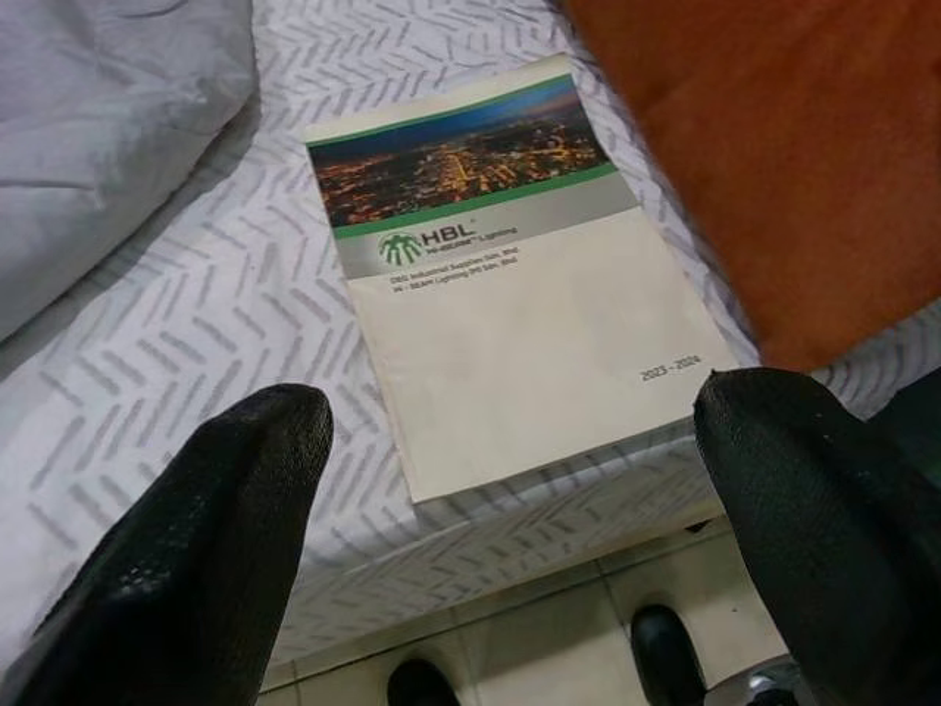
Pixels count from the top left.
- The booklet width? Use centimetres. Digits only.
= 19.8
- Along the viewing direction, how far away is the booklet? Use centimetres. Digits only.
= 35.3
- Let me know the depth of the orange towel. Use centimetres. Digits only.
= 31.8
